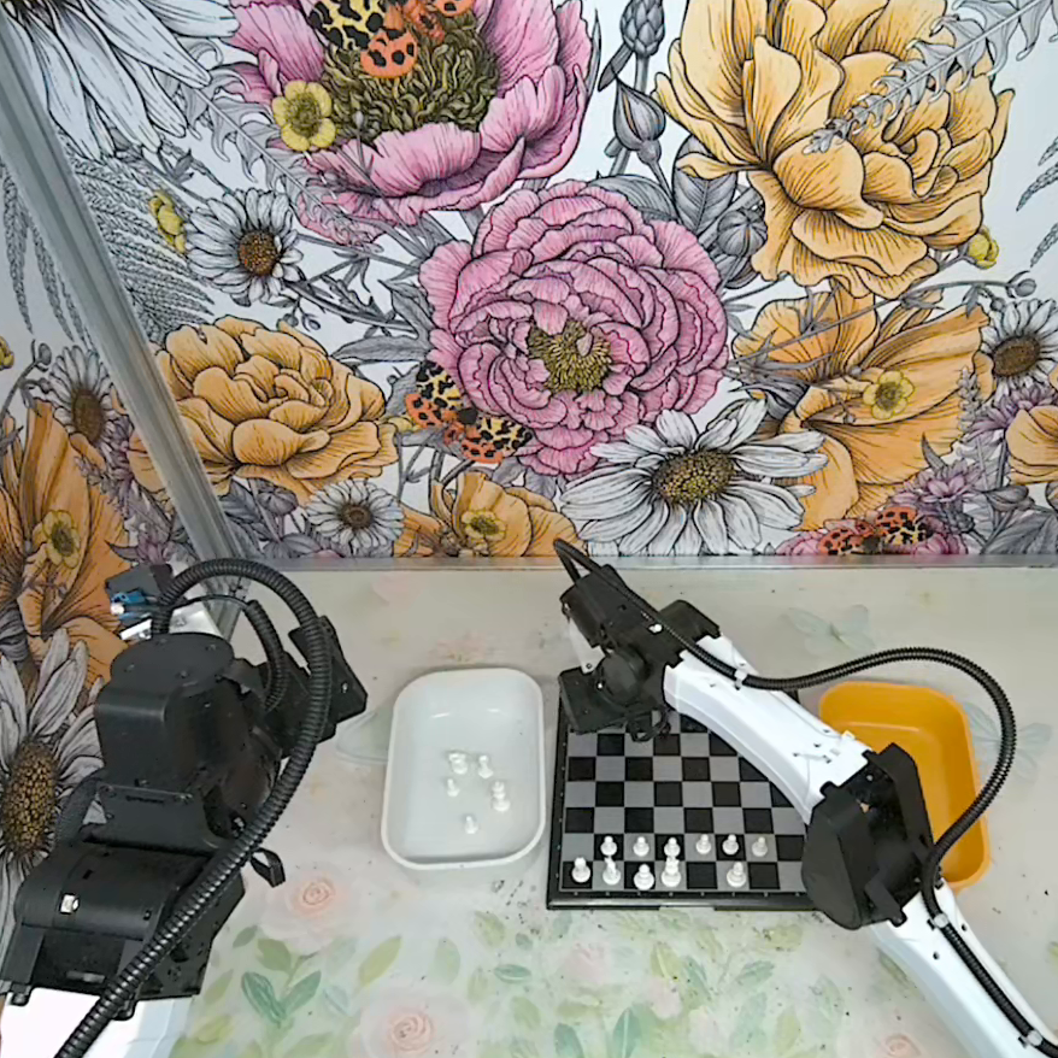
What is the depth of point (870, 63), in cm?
82.4
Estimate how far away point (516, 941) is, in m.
0.90
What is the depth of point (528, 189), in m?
0.92
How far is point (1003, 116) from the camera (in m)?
0.87
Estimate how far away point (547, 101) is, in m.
0.86
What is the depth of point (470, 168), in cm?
90.1
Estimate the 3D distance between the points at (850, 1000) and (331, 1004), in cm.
48.9
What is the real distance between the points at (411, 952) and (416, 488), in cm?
59.5
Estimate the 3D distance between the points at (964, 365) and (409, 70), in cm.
66.5
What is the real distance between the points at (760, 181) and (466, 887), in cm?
77.5
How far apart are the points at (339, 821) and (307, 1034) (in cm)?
22.5
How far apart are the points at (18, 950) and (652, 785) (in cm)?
66.4
